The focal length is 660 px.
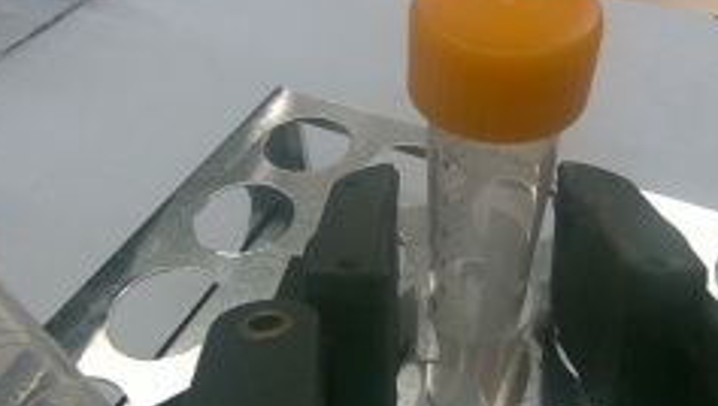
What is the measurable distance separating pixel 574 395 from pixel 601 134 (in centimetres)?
18.2

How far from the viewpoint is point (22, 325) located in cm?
7.3

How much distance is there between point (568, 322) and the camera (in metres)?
0.085

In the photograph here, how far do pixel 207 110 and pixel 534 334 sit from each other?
20.4 cm

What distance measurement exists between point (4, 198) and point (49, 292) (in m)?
0.051

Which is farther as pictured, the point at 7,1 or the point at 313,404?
the point at 7,1

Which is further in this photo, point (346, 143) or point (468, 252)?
point (346, 143)

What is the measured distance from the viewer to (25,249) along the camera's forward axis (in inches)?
8.78

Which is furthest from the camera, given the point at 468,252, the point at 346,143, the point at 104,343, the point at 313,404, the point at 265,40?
the point at 265,40

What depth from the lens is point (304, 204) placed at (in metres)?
0.120

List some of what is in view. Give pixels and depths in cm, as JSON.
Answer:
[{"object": "orange-capped tube", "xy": [492, 149], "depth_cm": 6.8}]

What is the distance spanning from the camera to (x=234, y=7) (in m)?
0.328

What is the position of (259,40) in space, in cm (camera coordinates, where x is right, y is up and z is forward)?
(-4.4, 7.3, 30.6)

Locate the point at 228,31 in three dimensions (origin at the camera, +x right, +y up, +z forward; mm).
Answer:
(-58, 78, 312)

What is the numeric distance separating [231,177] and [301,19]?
0.658 feet

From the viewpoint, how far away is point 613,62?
0.928 ft

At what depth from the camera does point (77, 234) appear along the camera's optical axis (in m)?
0.227

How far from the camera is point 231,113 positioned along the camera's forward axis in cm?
27.0
